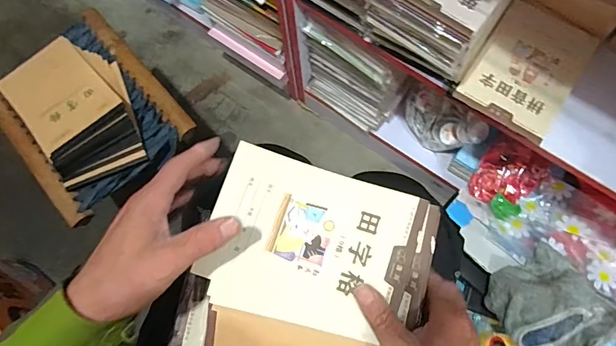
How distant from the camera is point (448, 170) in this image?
0.869 metres

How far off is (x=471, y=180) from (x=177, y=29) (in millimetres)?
795

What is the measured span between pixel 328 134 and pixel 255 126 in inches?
6.96

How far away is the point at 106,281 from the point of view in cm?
31.1

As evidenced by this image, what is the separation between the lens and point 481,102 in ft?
1.902

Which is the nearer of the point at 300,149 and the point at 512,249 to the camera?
the point at 512,249

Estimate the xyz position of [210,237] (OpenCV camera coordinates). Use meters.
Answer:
(-0.076, 0.050, 0.330)

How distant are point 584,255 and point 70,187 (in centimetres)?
88.5

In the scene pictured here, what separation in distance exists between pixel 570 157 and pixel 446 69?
211 millimetres

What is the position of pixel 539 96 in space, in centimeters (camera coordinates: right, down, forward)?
(32.0, -10.6, 57.8)

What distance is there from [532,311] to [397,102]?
46.4 centimetres

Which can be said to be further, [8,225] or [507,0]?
[8,225]

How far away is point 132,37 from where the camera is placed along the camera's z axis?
111.0 cm

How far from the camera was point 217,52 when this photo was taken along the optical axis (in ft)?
3.510

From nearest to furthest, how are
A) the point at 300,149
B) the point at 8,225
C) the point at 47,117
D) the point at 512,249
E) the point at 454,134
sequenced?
the point at 47,117, the point at 512,249, the point at 454,134, the point at 300,149, the point at 8,225

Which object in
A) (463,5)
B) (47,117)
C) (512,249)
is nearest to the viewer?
(463,5)

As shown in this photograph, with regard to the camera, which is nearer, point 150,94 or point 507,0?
point 507,0

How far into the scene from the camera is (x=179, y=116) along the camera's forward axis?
2.245 ft

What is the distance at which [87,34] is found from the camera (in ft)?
2.441

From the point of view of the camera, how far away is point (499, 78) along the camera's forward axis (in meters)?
0.585

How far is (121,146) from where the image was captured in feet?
2.199

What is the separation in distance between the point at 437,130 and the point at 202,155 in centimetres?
58.4

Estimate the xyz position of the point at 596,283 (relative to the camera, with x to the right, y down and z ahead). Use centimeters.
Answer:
(51.2, 19.7, 74.6)
